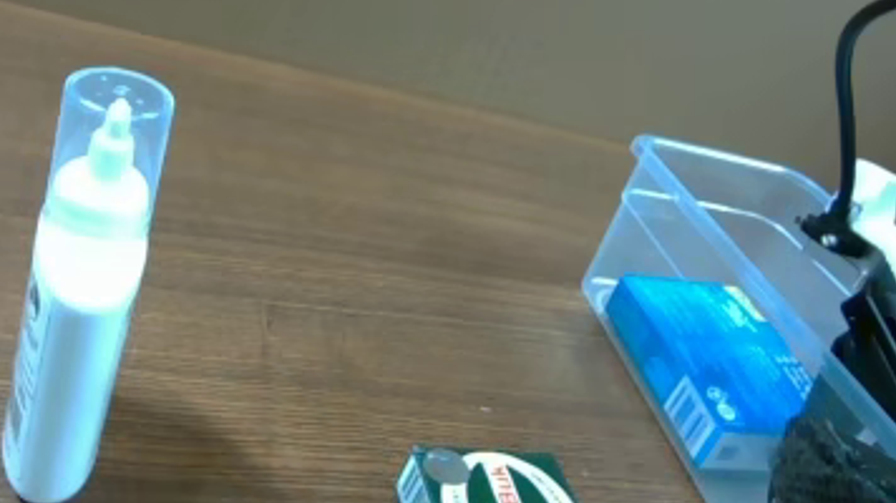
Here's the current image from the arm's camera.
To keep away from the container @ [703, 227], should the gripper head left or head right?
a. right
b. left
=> b.
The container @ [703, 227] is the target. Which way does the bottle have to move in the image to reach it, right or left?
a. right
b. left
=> a.
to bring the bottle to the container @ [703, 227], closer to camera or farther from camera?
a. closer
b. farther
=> b.
